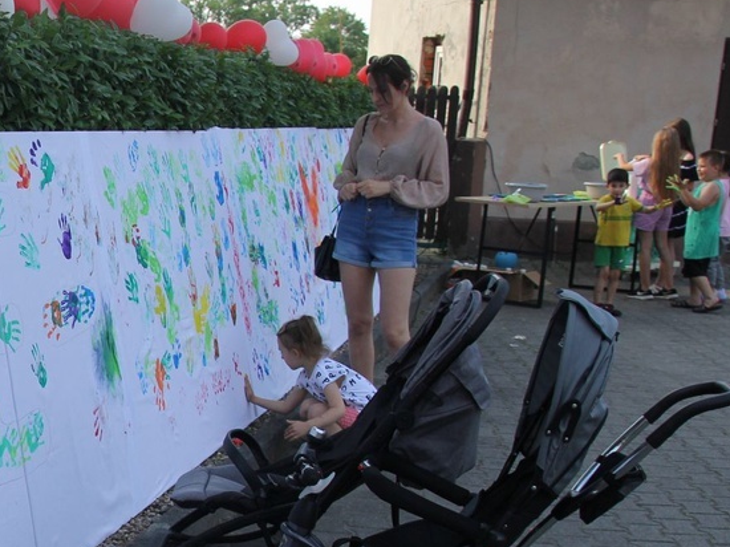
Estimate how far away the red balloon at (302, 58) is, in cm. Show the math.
Opposite edges: (306, 38), (300, 73)
Physical size ≈ 31.7 cm
Apparent size = √((306 - 300)² + (73 - 38)²) = 36 px
Focal length ≈ 980 px
Distance = focal length · physical size / apparent size = 980 · 31.7 / 36 = 862.9 cm
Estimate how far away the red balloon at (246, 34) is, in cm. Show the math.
Opposite edges: (226, 35), (266, 35)
Physical size ≈ 31.5 cm
Apparent size = 266 - 226 = 40 px
Distance = focal length · physical size / apparent size = 980 · 31.5 / 40 = 771.8 cm
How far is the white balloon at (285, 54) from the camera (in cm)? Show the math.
Opposite edges: (267, 52), (299, 52)
Physical size ≈ 25.8 cm
Apparent size = 299 - 267 = 32 px
Distance = focal length · physical size / apparent size = 980 · 25.8 / 32 = 790.1 cm
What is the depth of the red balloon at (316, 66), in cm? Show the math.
Opposite edges: (322, 47), (320, 80)
Physical size ≈ 31.7 cm
Apparent size = √((322 - 320)² + (80 - 47)²) = 33 px
Distance = focal length · physical size / apparent size = 980 · 31.7 / 33 = 941.4 cm
